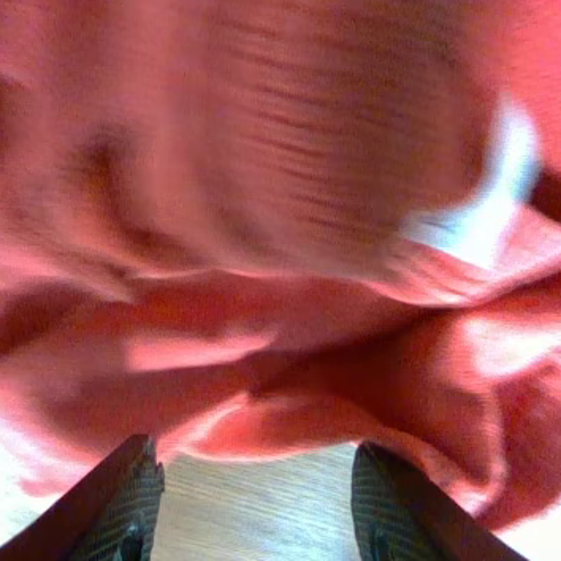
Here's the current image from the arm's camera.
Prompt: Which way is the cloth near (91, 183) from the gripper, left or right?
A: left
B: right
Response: A

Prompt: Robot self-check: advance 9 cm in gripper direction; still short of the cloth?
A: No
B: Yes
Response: A

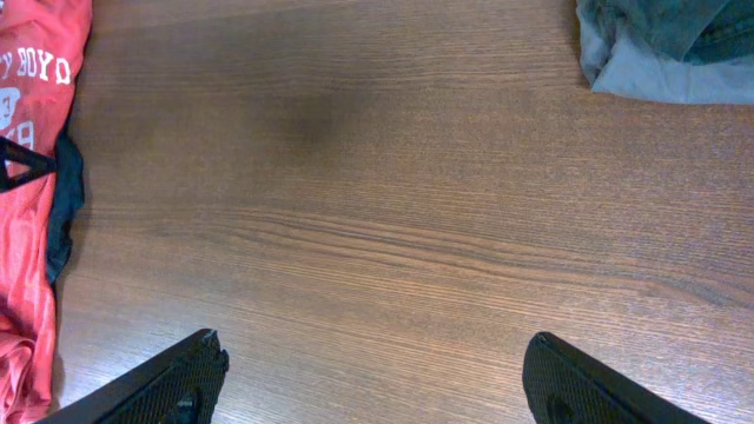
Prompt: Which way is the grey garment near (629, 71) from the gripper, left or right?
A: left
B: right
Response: B

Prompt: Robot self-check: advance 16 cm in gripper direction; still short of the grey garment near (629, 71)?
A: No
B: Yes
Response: B

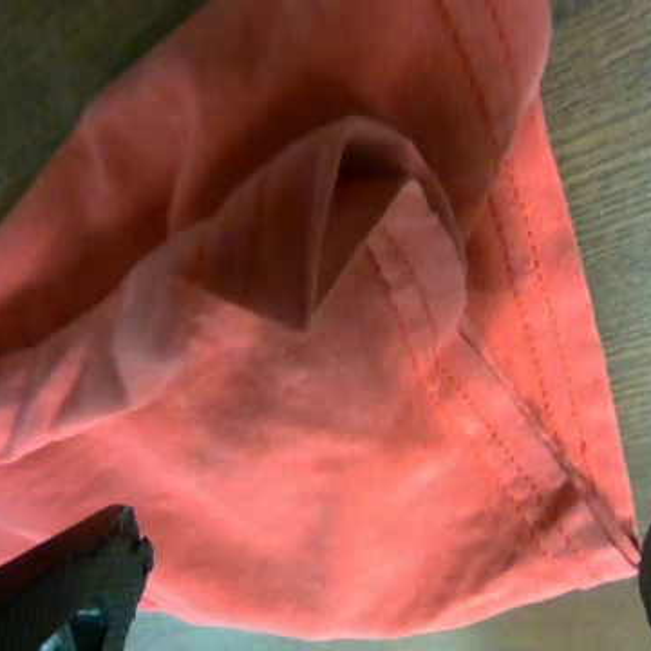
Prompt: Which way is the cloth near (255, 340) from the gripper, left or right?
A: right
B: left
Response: B

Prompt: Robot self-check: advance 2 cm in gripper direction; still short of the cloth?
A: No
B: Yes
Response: B

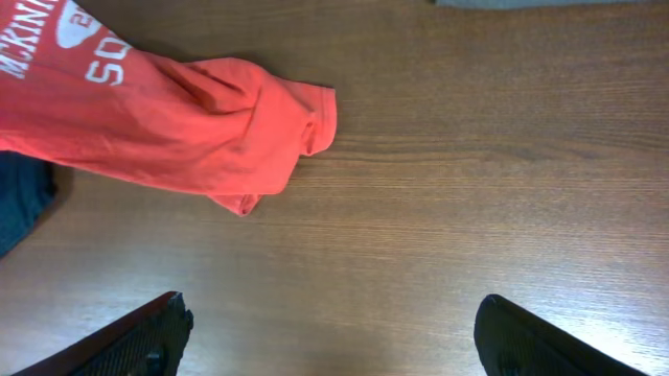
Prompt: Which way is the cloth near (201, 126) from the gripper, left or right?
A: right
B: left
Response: B

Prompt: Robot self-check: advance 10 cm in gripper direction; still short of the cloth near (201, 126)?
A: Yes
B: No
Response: A

